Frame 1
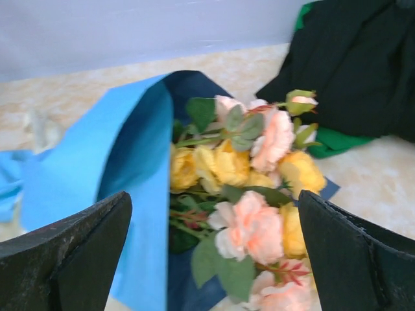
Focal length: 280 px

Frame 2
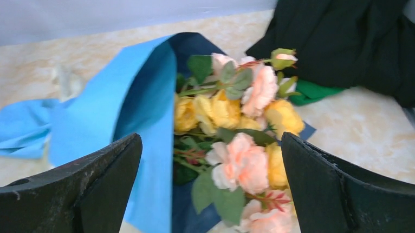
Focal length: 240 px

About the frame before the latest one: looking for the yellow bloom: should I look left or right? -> Right.
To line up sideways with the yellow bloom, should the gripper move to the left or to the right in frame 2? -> Right.
